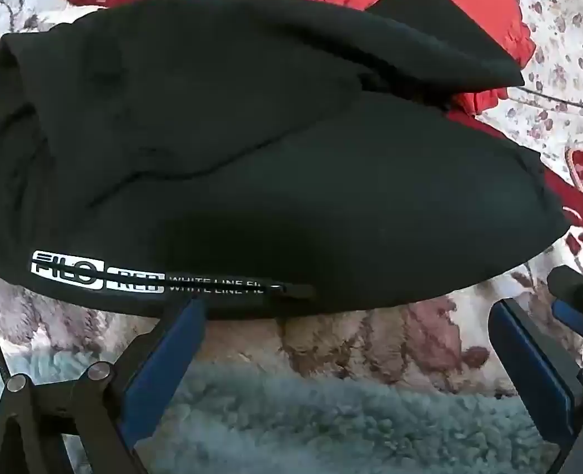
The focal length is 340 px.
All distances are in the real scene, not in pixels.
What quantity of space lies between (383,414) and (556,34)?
74.9cm

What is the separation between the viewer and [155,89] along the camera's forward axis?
185mm

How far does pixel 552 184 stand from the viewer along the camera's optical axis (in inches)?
14.22

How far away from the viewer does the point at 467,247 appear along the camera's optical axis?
0.242m

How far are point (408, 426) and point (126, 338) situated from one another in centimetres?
14.8

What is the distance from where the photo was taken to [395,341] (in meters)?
0.204

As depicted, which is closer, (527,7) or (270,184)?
(270,184)

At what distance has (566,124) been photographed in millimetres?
518

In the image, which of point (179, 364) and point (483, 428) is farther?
point (483, 428)

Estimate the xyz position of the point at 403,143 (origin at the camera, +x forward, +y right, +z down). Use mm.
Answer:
(270, 94, -78)

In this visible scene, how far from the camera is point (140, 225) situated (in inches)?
6.67

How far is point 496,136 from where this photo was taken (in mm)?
345

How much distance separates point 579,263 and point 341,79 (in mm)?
345

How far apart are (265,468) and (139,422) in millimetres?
63

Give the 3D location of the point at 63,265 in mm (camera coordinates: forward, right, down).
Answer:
(150, -121, 17)

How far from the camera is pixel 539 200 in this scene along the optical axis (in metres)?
0.301

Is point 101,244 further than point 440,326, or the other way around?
point 440,326
